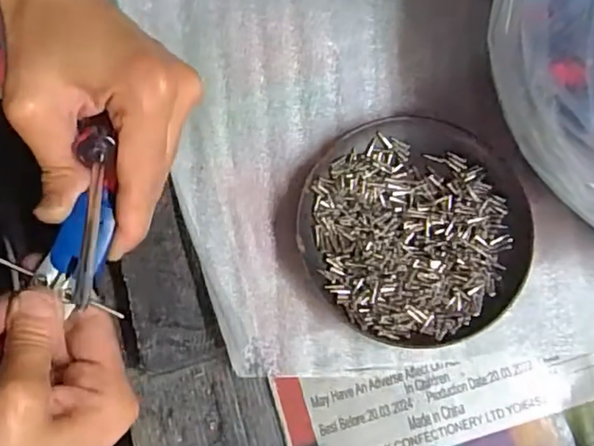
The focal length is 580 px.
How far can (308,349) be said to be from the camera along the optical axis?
0.971ft

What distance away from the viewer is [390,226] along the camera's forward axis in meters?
0.304

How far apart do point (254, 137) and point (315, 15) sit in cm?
7.4

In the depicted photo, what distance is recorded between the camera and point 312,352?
0.295m

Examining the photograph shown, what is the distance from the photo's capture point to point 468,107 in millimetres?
311

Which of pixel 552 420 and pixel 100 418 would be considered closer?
pixel 100 418

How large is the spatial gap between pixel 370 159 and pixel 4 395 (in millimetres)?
201

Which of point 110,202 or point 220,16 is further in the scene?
point 220,16

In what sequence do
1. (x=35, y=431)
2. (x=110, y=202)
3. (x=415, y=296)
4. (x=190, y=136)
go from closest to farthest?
(x=35, y=431)
(x=110, y=202)
(x=415, y=296)
(x=190, y=136)

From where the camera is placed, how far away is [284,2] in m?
0.313

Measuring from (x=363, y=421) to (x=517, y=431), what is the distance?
7.7 centimetres

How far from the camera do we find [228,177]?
318 mm

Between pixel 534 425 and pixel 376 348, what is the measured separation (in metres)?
0.086

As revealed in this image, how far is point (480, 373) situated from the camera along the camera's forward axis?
0.295 metres

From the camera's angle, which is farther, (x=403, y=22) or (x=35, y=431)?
(x=403, y=22)

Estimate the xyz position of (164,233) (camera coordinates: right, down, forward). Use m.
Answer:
(-0.067, 0.005, 0.294)

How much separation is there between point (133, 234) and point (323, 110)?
126 mm

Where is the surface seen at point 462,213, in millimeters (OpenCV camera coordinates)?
(88, -5, 306)

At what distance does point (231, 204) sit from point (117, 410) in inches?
4.81

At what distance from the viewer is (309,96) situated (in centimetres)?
31.7

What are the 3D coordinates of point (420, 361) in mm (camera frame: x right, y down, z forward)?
(63, 71, 295)

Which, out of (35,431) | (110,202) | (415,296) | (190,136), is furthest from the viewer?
(190,136)

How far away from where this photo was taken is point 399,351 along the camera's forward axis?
0.295 meters
